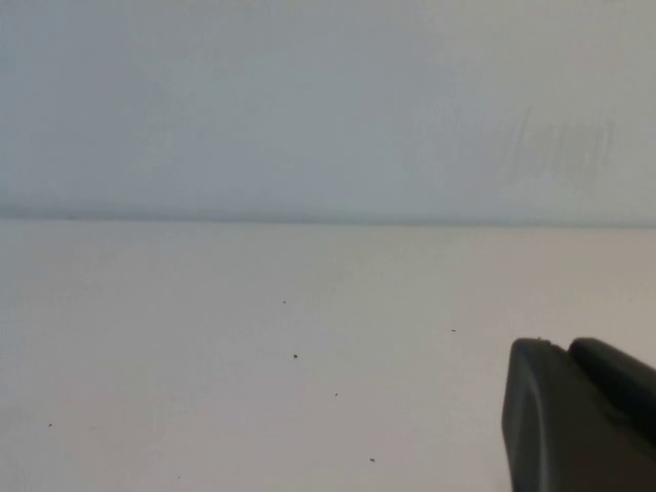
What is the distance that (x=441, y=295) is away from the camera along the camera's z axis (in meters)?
0.565

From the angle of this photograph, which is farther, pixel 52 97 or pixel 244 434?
pixel 52 97

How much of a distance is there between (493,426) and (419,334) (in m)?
0.119

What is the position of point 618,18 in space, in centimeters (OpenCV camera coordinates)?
(29.8, -23.9, 63.1)

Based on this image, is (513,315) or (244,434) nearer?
(244,434)

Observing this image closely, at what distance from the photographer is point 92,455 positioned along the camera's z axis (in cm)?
36.3

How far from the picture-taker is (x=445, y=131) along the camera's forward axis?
2.224 ft

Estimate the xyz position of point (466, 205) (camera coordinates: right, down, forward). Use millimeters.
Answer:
(165, -57, 717)

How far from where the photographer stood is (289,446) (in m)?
0.373

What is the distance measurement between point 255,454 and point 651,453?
314 mm

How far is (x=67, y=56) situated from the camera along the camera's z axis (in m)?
0.632

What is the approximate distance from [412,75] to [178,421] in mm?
431

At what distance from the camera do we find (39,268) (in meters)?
0.618

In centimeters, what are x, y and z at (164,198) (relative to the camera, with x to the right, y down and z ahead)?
(-18.1, -6.4, 70.4)

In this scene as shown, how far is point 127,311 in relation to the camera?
21.05 inches

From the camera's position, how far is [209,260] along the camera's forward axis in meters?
0.636

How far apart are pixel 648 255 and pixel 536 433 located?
62.8 cm

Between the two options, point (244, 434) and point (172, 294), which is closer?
point (244, 434)

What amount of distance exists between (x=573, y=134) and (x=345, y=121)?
0.251 metres

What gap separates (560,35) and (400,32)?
0.537ft

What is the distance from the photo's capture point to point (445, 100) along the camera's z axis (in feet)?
2.173
